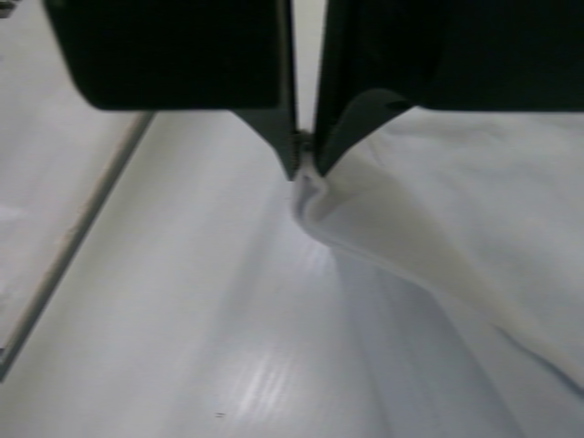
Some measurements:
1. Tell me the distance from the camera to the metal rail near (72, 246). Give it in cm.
30.9 cm from the camera.
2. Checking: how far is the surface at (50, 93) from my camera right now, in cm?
Looks like 43.4 cm.
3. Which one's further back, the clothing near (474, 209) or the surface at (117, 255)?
The more distant is the surface at (117, 255).
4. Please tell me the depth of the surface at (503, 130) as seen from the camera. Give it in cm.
It's roughly 19.1 cm from the lens.
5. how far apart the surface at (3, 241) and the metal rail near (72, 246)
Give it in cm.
About 10.5 cm, straight-line.
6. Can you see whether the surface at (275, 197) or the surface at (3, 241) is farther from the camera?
The surface at (3, 241) is farther.
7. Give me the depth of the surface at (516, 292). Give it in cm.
The camera is 16.0 cm from the surface at (516, 292).
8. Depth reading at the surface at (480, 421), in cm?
Approximately 14.8 cm.
